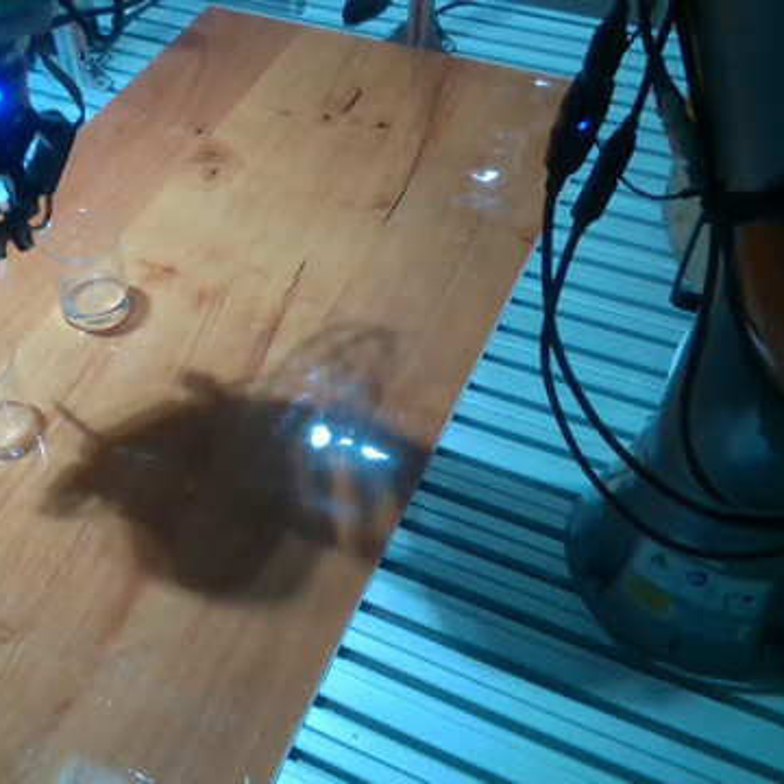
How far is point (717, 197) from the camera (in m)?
0.507
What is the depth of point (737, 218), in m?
0.498
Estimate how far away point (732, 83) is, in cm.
46.9
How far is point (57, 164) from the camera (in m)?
0.749
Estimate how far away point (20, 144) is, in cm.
72.2
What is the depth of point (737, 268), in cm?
51.0
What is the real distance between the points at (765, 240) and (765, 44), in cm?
9.3
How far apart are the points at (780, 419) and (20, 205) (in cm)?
53.4
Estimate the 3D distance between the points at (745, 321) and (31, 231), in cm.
51.7
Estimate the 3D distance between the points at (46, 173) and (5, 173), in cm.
3.2
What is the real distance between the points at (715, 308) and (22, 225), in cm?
49.5
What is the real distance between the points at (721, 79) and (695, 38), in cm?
2.4
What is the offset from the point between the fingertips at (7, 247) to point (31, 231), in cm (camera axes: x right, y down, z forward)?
2.0, -1.1, -0.6
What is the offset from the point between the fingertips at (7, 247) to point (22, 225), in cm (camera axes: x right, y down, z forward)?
1.7, -1.4, -2.0
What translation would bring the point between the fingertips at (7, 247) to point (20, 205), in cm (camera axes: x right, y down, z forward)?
1.9, -2.6, -3.6
